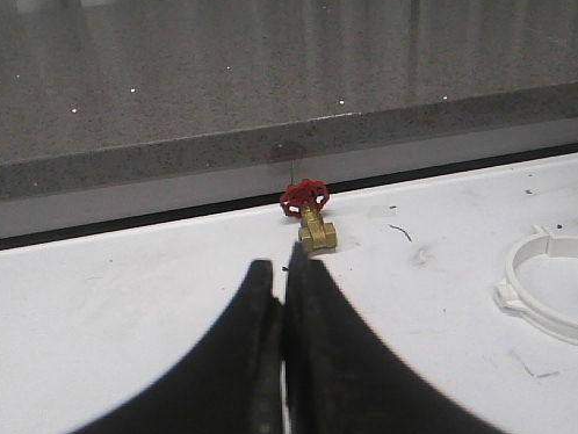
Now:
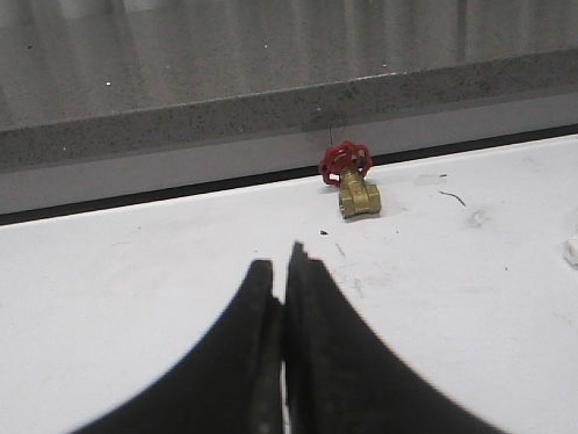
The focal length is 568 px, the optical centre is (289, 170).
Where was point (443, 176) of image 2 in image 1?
[393, 208]
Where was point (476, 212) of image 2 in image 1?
[420, 249]
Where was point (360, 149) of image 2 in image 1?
[318, 185]
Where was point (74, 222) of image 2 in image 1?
[47, 253]
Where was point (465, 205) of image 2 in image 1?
[412, 241]
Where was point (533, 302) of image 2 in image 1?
[465, 345]
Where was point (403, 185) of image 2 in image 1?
[357, 217]
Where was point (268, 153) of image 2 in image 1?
[232, 184]
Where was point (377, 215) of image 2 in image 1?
[333, 250]
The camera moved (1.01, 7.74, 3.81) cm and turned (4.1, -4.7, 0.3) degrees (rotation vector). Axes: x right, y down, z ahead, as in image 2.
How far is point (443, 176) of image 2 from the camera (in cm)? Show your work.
In image 1: (393, 208)
Lens distortion: small
With the camera's turn undone = (393, 208) rotated by (-4.1, 4.7, -0.3) degrees = (443, 250)
Parallax in y = 250 - 176 = 74 px
Pixels from centre = 250 - 170 = 80 px
Depth = (focal length * move down - pixels from centre * move ahead) / parallax = (568 * 7.74 - 80 * 3.81) / 74 = (4396.32 - 304.8) / 74 = 4091.52 / 74 = 55.3 cm
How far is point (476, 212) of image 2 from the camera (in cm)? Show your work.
In image 1: (420, 249)
Lens distortion: small
With the camera's turn undone = (420, 249) rotated by (-4.1, 4.7, -0.3) degrees = (473, 292)
Parallax in y = 292 - 212 = 80 px
Pixels from centre = 292 - 170 = 122 px
Depth = (focal length * move down - pixels from centre * move ahead) / parallax = (568 * 7.74 - 122 * 3.81) / 80 = (4396.32 - 464.82) / 80 = 3931.5 / 80 = 49.1 cm
